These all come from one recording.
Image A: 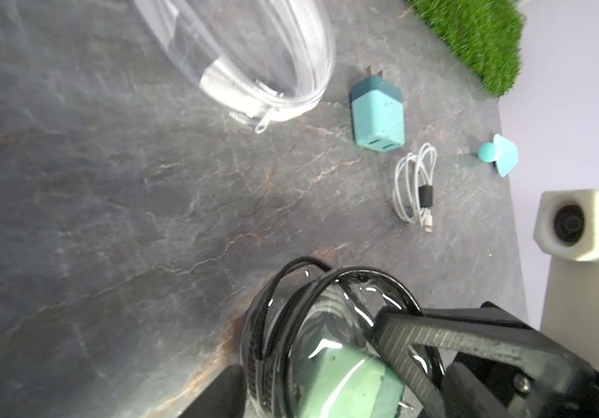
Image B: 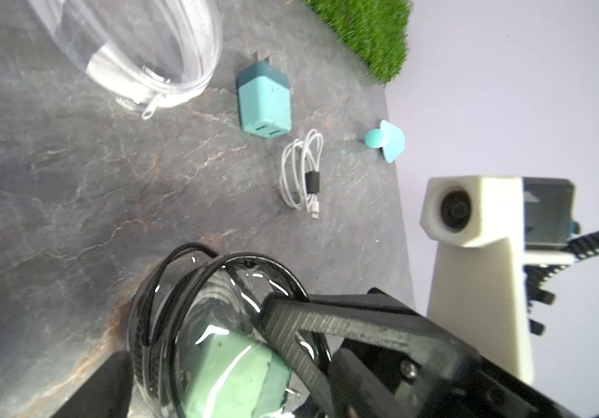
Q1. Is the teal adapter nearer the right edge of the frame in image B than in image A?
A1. No

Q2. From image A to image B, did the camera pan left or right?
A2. Right

